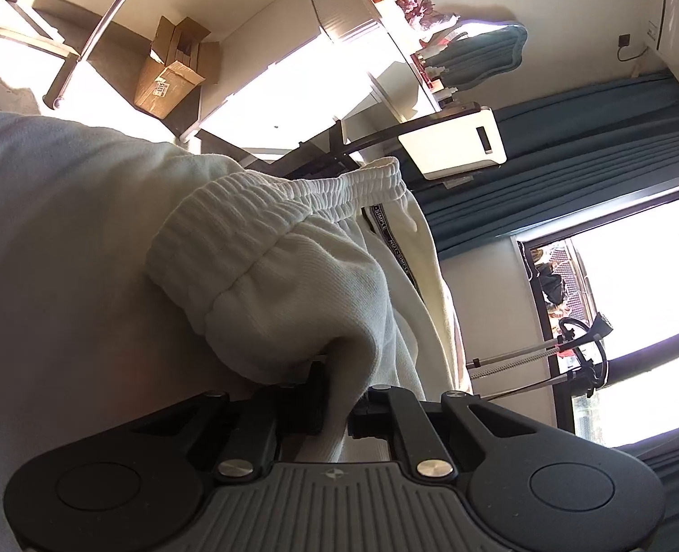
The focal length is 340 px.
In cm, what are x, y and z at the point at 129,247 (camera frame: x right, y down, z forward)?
(-8.6, -1.3, 12.0)

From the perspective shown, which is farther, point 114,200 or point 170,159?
point 170,159

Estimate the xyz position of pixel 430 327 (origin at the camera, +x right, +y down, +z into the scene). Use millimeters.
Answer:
(87, 48, 312)

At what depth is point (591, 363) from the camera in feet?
3.253

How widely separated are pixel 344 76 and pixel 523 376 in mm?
1521

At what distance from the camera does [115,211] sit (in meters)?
0.118

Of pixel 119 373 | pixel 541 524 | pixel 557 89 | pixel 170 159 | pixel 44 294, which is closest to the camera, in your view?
pixel 541 524

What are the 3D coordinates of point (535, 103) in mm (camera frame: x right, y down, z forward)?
(1082, -963, 1461)

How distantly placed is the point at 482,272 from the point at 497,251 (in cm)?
13.9

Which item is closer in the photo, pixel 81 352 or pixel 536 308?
pixel 81 352

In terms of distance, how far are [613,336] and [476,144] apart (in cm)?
131.3

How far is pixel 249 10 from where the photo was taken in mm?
853

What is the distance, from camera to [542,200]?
1.426 m

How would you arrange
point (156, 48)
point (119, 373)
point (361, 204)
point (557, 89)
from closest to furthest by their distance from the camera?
point (119, 373) → point (361, 204) → point (156, 48) → point (557, 89)

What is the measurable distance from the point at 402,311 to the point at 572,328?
1284 millimetres

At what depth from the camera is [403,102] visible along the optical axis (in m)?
0.993

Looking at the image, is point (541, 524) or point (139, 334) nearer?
point (541, 524)

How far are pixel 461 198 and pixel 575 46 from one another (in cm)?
107.7

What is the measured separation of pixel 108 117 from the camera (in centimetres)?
74.2

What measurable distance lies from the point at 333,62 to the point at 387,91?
0.222 meters

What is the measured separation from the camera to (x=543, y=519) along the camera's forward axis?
38 mm

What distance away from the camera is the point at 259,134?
1043mm

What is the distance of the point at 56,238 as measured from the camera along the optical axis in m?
0.092
